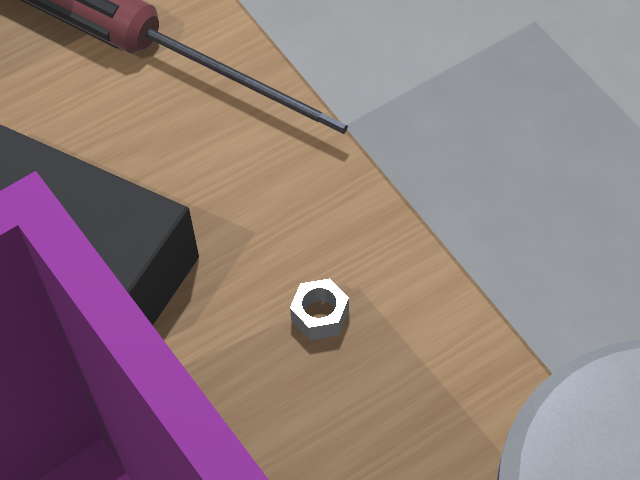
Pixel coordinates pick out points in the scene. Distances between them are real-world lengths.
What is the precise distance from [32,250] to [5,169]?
12.4 centimetres

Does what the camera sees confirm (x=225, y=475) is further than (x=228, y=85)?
No

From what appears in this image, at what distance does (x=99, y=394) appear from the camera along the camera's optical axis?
374mm

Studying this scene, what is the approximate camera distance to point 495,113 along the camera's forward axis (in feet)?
4.83

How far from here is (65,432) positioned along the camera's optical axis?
41.4 centimetres

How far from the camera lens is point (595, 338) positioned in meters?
1.33

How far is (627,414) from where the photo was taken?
0.31 meters

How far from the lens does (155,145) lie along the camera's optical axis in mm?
492

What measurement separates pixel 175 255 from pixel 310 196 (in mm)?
55

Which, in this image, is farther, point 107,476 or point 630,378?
point 107,476

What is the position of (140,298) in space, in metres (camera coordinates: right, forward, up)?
(-0.054, 0.435, -0.018)

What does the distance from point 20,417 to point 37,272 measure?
0.06m

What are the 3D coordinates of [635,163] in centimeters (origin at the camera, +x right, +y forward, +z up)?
(31.4, 143.2, 7.6)

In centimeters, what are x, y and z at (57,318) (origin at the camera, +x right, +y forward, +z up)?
(-6.6, 36.3, -2.0)

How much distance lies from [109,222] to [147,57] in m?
0.10

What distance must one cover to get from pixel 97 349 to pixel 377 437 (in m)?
0.13

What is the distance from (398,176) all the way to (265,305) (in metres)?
0.99

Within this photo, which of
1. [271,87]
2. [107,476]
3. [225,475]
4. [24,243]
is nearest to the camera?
[225,475]

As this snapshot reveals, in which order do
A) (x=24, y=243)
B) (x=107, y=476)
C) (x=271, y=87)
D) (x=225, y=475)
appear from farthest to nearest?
(x=271, y=87), (x=107, y=476), (x=24, y=243), (x=225, y=475)

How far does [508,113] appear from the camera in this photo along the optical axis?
1.47m

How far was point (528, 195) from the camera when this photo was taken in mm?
1416

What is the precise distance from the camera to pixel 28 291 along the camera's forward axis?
35.3cm
